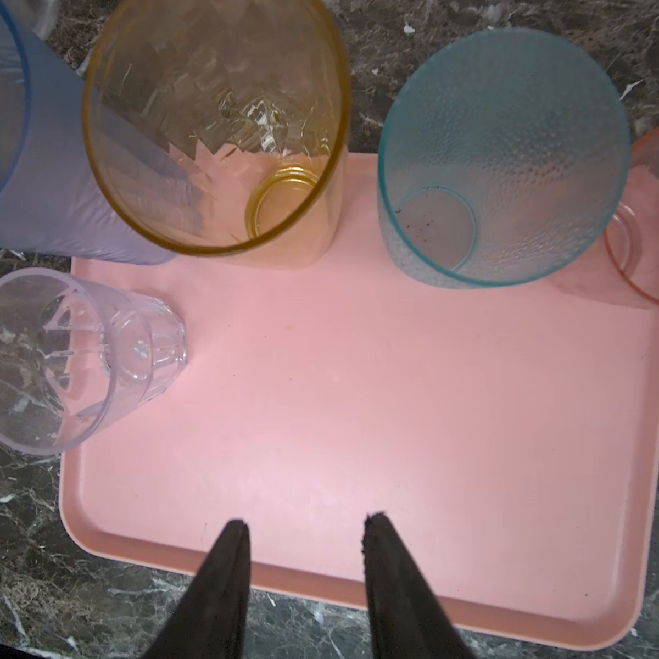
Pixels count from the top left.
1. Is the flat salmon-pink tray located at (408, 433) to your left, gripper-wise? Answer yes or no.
No.
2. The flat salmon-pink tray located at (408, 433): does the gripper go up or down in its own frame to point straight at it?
down
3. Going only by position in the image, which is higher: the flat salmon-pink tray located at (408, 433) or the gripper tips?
The flat salmon-pink tray located at (408, 433).
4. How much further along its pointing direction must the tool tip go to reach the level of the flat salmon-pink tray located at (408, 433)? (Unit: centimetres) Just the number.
12.4
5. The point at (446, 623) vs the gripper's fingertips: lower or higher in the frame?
Lower.
